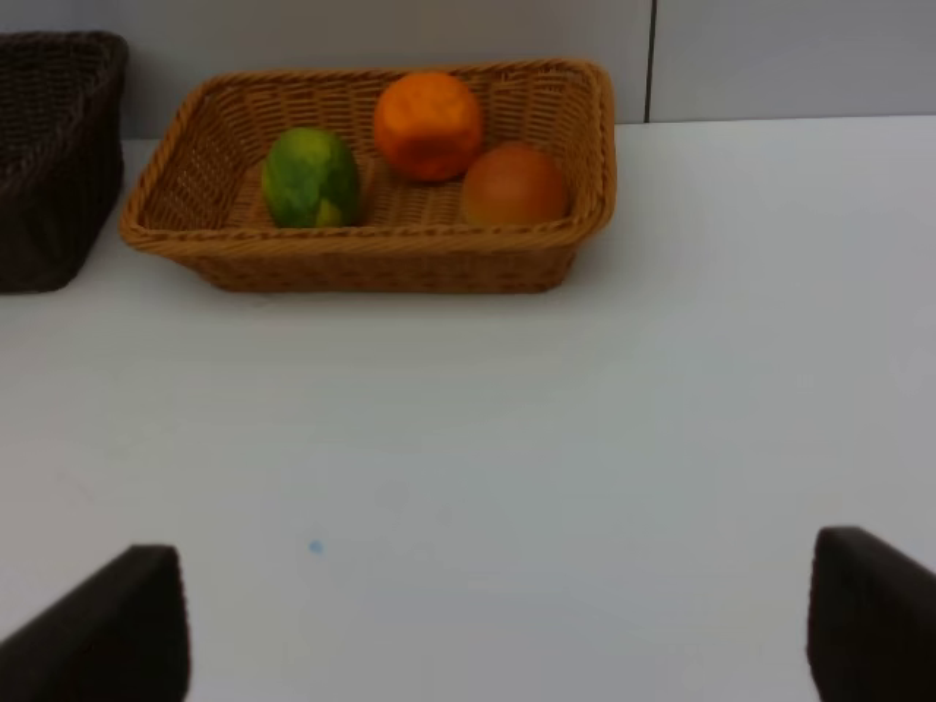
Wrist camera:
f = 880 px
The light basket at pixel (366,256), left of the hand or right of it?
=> left
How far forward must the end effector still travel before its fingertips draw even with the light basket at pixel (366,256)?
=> 38.0 centimetres
